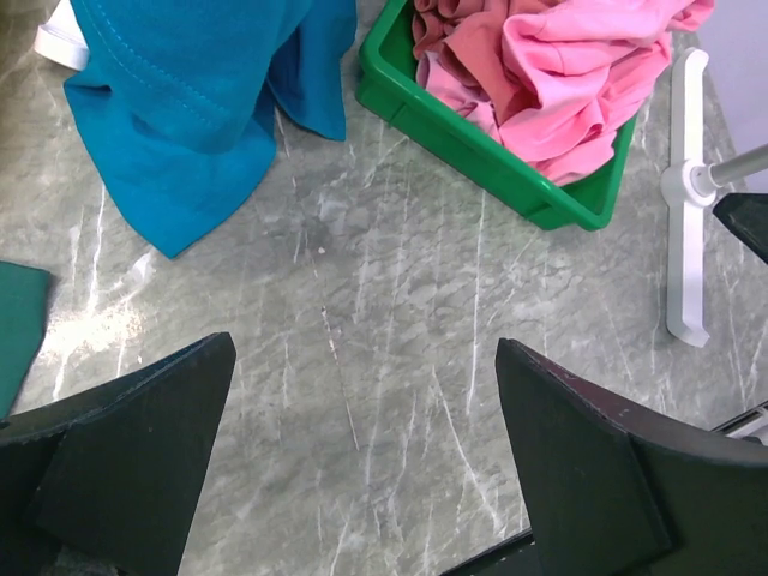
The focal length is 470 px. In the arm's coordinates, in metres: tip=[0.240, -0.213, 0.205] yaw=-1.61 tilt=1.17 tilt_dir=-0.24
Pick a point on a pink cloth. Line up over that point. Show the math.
Pink cloth: pixel (582, 63)
Going straight down, the gripper lands at: (254, 377)
Error right in the picture ≈ 0.235 m
Error up in the picture ≈ 0.267 m
Picture right, in the arm's axes = (cos(yaw), sin(yaw)) = (cos(-1.61), sin(-1.61)) = (-0.039, -0.999)
Picture up, in the arm's axes = (-sin(yaw), cos(yaw)) = (0.999, -0.039)
Move = error right × picture right + error up × picture up = 0.235 × (-0.039, -0.999) + 0.267 × (0.999, -0.039) = (0.258, -0.245) m
Target = tip + move = (0.240, -0.213) + (0.258, -0.245) = (0.498, -0.458) m
Distance to move = √(0.258² + (-0.245)²) = 0.356 m
Lined up before moving (within 0.02 m)? 0.356 ≥ 0.02, so no
